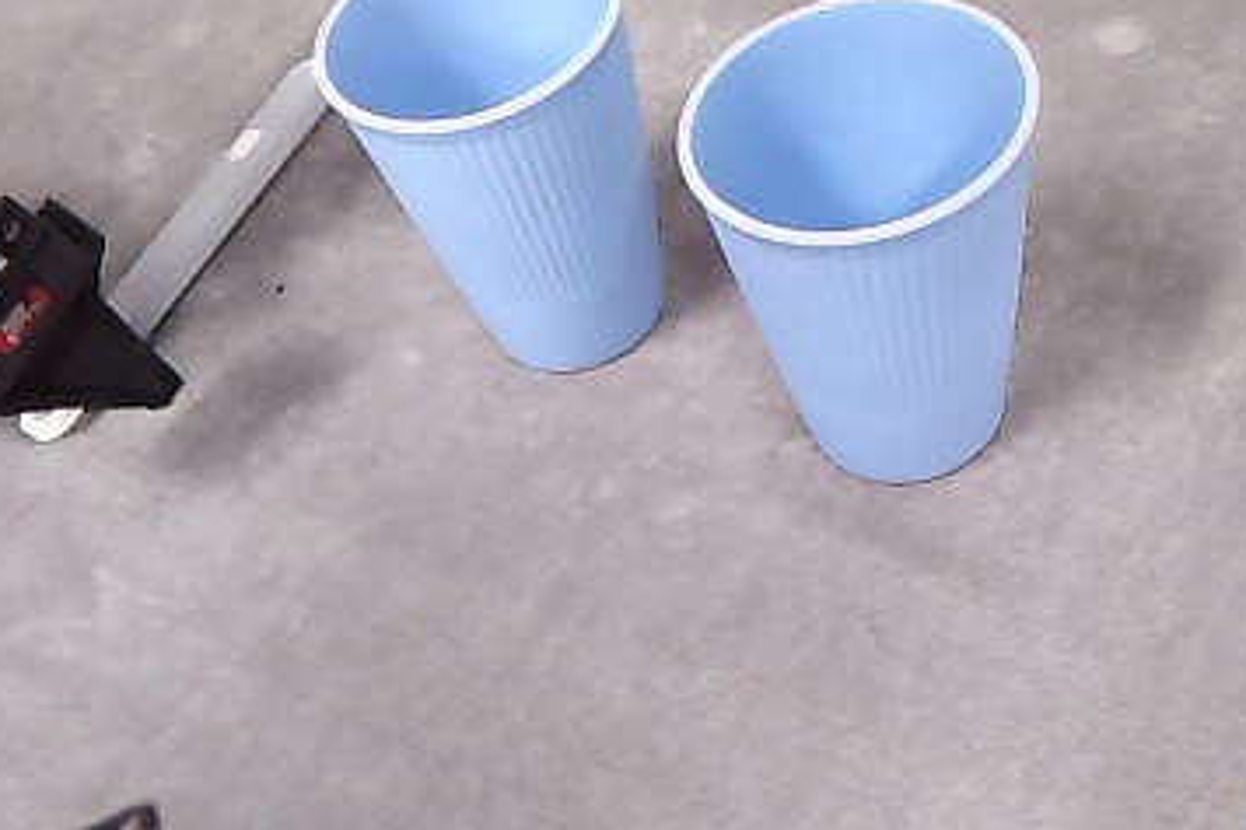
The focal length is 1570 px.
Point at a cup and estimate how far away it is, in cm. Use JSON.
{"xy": [859, 141], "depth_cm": 40.5}
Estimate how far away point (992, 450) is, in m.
0.429
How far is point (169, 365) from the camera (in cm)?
46.7
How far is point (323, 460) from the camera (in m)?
0.477
